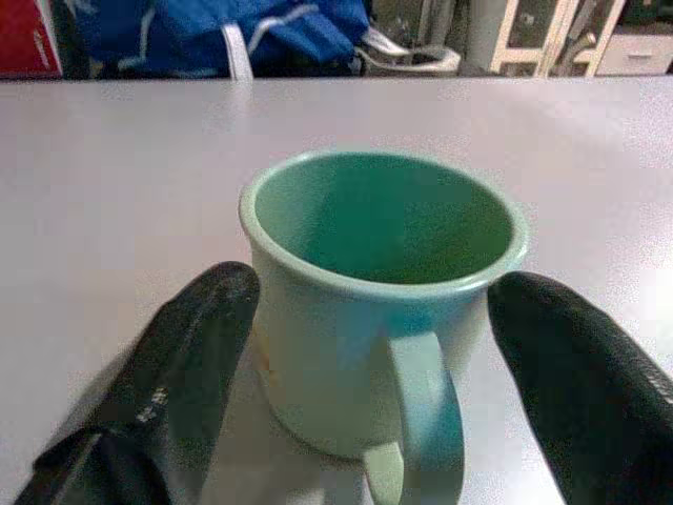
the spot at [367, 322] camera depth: 0.102 meters
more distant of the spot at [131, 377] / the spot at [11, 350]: the spot at [11, 350]
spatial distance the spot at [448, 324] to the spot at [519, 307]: 0.019 meters
